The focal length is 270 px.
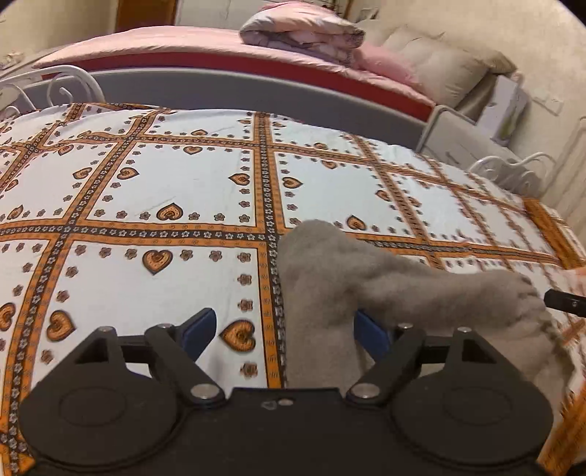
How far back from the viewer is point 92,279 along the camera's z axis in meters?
0.175

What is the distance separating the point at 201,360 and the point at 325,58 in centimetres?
123.5

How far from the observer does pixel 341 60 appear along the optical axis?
3.248 feet

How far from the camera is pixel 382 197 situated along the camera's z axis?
1.195 feet

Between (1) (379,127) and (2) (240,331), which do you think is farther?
(1) (379,127)

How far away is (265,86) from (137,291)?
0.932 meters

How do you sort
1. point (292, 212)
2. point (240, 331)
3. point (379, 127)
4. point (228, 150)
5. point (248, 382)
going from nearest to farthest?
point (248, 382)
point (240, 331)
point (292, 212)
point (228, 150)
point (379, 127)

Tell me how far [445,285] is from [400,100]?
115.7 cm

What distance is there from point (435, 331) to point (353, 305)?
7.0 cm

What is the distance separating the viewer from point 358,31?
85.9 centimetres

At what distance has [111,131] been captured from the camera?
1.076 ft

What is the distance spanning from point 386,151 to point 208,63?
759 mm

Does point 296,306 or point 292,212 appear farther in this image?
point 292,212

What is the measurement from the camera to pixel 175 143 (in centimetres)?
33.8

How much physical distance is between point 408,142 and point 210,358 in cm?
126.8

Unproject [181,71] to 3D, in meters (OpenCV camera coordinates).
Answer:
(-0.376, -0.633, 0.775)

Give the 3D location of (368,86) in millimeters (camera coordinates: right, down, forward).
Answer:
(343, -679, 965)

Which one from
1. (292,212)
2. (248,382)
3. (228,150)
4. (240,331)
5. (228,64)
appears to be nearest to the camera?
(248,382)

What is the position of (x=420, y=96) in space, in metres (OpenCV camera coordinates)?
(0.641, -0.729, 1.045)

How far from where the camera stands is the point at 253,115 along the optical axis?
0.471 meters

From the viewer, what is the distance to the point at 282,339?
188 mm

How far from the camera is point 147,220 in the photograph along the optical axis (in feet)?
0.760

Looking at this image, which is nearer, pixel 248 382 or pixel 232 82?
pixel 248 382
